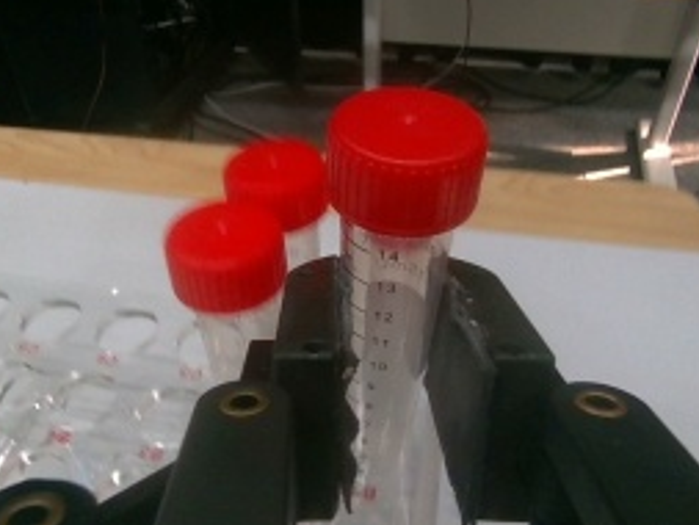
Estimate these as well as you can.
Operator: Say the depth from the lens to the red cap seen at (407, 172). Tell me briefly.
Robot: Close to 0.06 meters.
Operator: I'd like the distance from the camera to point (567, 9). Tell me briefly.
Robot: 1.43 meters, roughly.
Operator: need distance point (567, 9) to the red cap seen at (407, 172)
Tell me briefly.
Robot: Roughly 1.57 meters in a straight line.
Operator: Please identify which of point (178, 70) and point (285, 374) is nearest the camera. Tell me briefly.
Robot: Looks like point (285, 374).
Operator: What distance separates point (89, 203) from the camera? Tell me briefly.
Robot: Looks like 0.34 meters.
